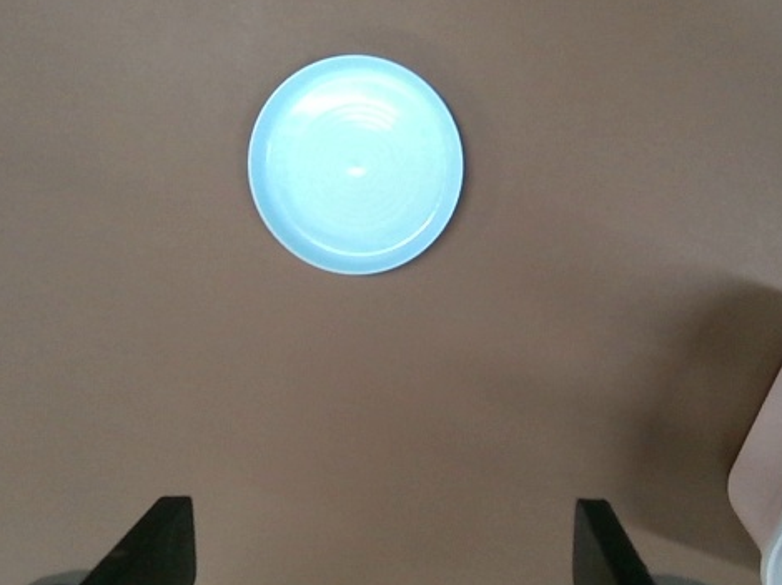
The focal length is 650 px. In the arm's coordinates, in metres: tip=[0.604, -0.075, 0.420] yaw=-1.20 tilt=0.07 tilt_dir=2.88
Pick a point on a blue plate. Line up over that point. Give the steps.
Blue plate: at (355, 143)
Where the gripper would land: (432, 292)
Offset right in the image ~ -0.064 m
Offset up in the image ~ 0.133 m
Image right, in the arm's axes = (cos(yaw), sin(yaw)) = (cos(-1.20), sin(-1.20)) = (0.362, -0.932)
Image up, in the arm's axes = (-sin(yaw), cos(yaw)) = (0.932, 0.362)
Move = offset right * image right + offset up * image up = -0.064 * (0.362, -0.932) + 0.133 * (0.932, 0.362) = (0.101, 0.108) m
Goal = tip + move = (0.604, -0.075) + (0.101, 0.108) = (0.705, 0.033) m
Distance to move = sqrt(0.101**2 + 0.108**2) = 0.148 m
Lined up to begin with (within 0.02 m)? 0.148 >= 0.02, so no
